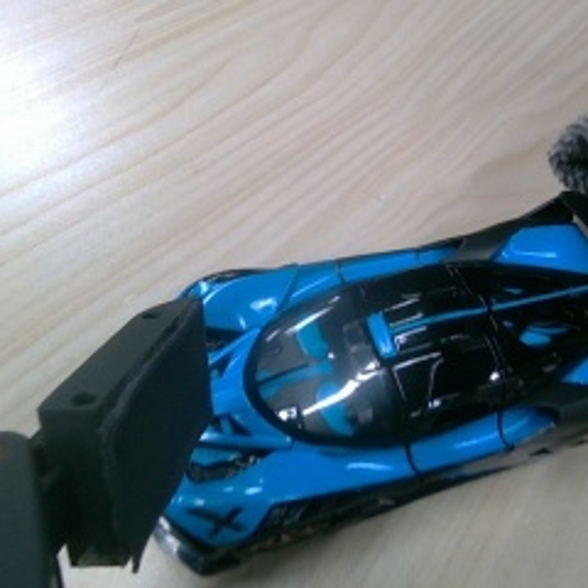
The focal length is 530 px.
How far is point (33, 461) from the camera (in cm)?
6.2
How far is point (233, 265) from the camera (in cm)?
17.4
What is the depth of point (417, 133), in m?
0.224
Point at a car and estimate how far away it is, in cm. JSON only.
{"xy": [405, 361], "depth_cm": 12.9}
